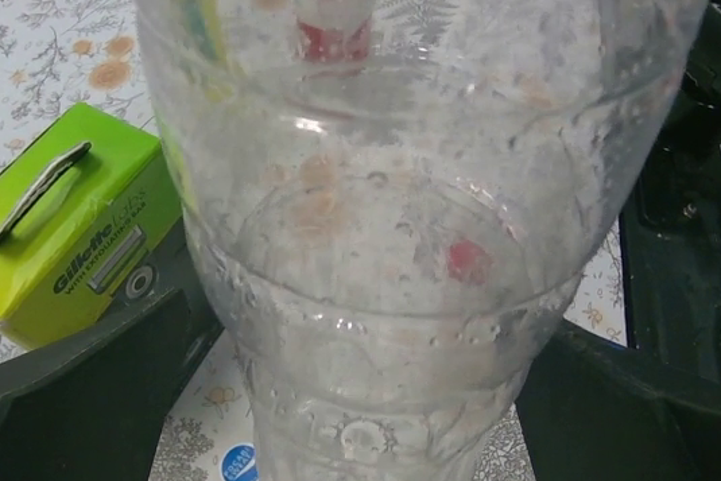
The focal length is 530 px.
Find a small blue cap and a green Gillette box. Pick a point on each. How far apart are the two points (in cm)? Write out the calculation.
Small blue cap: at (240, 476), depth ≈ 31.4 cm
Green Gillette box: at (37, 258), depth ≈ 19.9 cm
Difference in the image plane ≈ 14.5 cm
Depth difference = 31.4 - 19.9 = 11.5 cm
Total distance = sqrt(difference in the image plane^2 + depth difference^2) = sqrt(14.5^2 + 11.5^2) = 18.5 cm
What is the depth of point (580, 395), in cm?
9.9
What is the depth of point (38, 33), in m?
0.546
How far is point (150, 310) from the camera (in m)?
0.122
